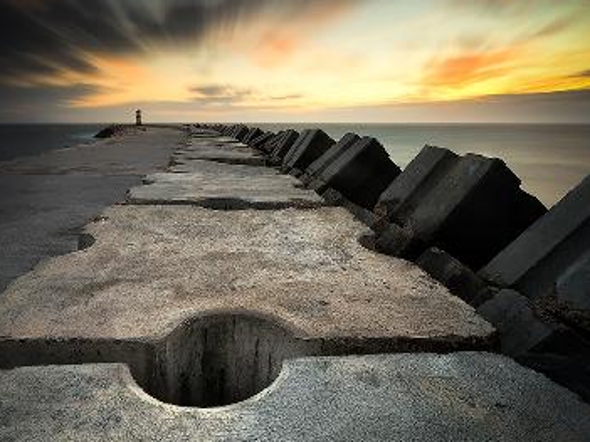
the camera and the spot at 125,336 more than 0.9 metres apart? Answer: yes
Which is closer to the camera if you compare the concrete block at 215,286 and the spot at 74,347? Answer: spot at 74,347
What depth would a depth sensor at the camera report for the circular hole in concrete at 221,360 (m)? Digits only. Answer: 2.63
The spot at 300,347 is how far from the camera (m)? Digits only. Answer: 2.37
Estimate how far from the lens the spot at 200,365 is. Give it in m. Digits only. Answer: 2.58
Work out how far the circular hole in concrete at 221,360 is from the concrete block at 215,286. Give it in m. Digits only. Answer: 0.44
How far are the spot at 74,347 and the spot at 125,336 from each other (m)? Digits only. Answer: 0.22
